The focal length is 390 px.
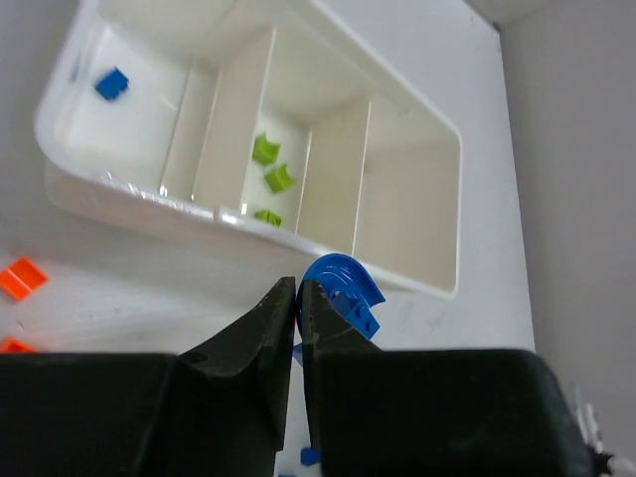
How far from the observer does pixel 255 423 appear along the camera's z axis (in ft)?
0.221

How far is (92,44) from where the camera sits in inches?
8.55

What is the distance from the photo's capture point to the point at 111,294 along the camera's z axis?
214mm

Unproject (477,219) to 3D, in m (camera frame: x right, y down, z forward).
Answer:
(0.217, -0.035, 0.535)

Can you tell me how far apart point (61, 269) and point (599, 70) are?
764 millimetres

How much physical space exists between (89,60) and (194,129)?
0.067 m

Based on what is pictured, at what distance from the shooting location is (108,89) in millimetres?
218

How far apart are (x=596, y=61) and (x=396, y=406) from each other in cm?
78.6

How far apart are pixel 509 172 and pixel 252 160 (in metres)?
0.510

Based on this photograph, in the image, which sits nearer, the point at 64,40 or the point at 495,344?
the point at 64,40

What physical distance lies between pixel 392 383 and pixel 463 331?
48.4cm

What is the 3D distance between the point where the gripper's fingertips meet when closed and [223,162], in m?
0.113

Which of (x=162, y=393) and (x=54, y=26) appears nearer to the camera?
(x=162, y=393)

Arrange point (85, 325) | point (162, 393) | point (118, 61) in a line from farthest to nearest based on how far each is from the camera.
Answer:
point (118, 61) > point (85, 325) > point (162, 393)

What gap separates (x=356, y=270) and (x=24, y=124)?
0.600 ft

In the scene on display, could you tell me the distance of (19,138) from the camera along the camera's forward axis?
0.634 feet

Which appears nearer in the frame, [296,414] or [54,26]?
[54,26]

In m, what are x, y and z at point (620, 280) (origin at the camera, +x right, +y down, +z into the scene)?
(0.459, 0.056, 0.587)

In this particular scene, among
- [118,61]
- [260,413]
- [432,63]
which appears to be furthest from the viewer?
[432,63]

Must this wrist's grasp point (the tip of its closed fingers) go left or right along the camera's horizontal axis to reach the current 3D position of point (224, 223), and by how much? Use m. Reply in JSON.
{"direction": "left", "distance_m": 0.034}

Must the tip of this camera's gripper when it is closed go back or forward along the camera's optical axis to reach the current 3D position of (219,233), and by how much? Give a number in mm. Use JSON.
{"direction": "forward", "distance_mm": 49}

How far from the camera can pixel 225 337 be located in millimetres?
89

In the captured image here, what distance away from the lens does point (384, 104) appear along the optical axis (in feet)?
0.941

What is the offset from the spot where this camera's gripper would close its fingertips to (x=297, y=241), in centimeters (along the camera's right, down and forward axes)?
(-0.5, -1.7, 3.7)

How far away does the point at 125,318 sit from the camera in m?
0.218

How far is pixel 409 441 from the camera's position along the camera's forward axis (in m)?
0.030

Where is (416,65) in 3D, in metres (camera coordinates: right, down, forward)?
(0.118, -0.218, 0.470)
